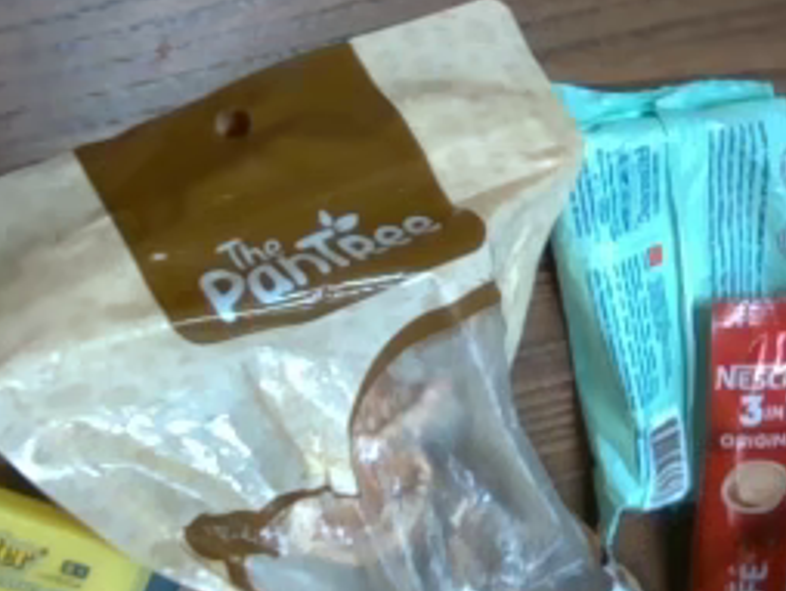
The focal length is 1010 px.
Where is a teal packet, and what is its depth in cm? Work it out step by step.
Pixel: (682, 218)
Edge pixels: (679, 88), (679, 502)
Size in pixels = 502 − 88 = 414 px
Real size ≈ 11.5 cm
Distance from the camera = focal length × real size / size in pixels = 1010 × 11.5 / 414 = 28.1 cm
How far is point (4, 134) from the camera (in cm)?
21.9
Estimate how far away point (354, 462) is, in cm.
23.5
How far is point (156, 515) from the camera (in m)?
0.23
